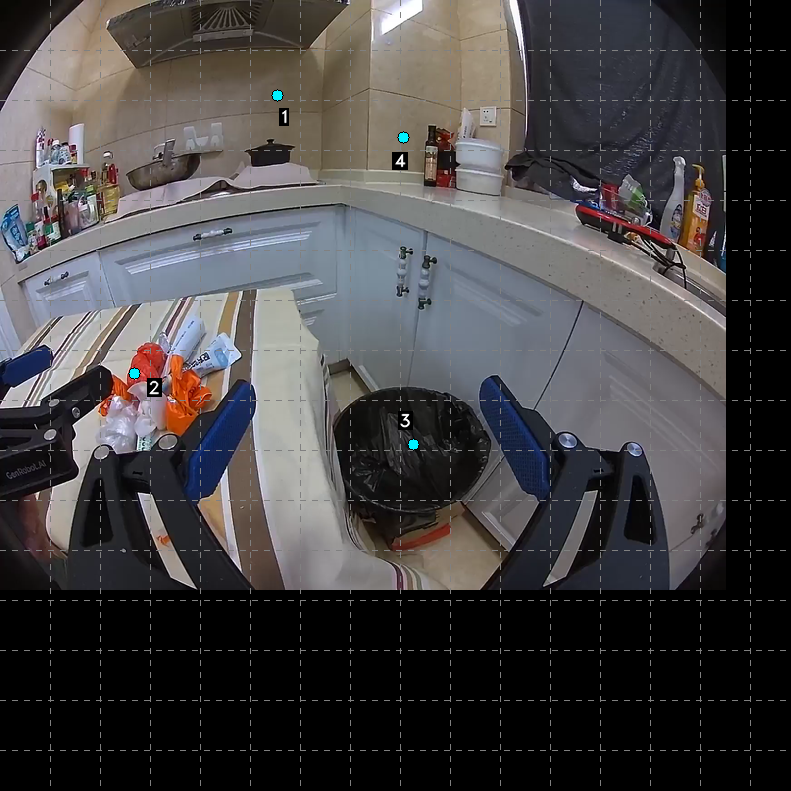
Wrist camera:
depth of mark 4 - 35.3 inches.
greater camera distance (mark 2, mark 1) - Mark 1.
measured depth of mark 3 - 19.8 inches.
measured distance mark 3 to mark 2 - 19.4 inches.
